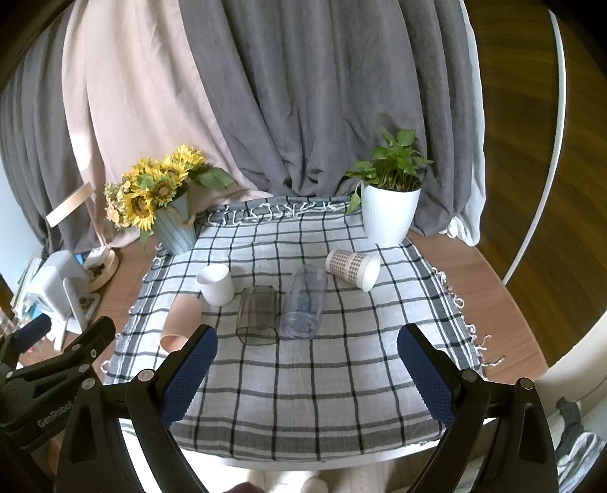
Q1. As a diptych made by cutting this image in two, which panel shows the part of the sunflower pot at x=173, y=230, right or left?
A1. left

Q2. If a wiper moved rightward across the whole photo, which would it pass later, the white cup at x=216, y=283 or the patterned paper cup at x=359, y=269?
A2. the patterned paper cup

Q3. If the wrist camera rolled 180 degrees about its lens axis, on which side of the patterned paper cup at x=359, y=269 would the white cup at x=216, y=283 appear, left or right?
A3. right

